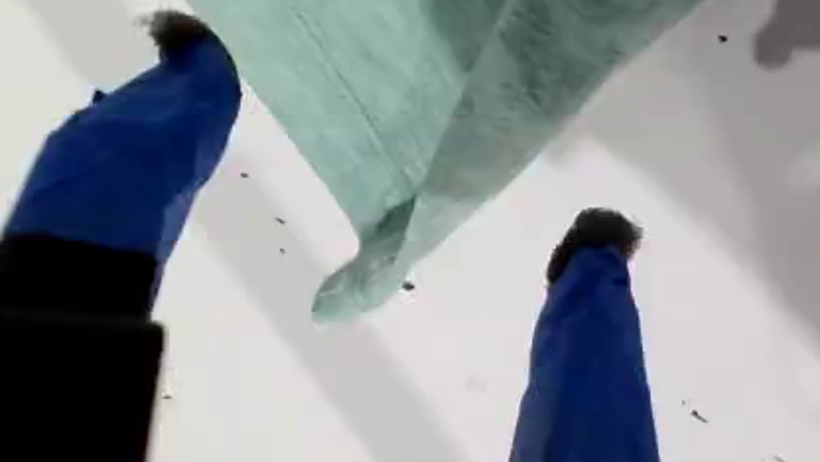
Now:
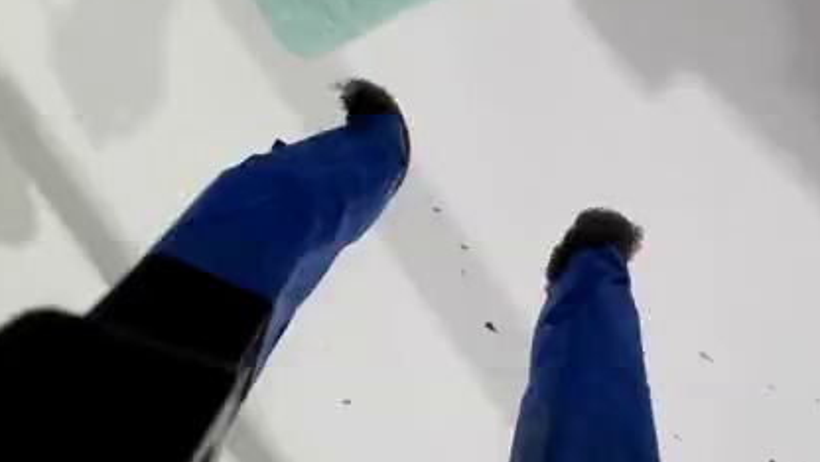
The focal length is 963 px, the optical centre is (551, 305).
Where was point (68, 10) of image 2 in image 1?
out of view
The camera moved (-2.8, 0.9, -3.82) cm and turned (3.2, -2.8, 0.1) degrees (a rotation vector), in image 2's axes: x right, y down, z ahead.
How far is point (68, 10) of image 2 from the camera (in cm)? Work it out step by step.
Same point in image 1: out of view, so can't triangulate
Depth by eye ≈ 32.3 cm
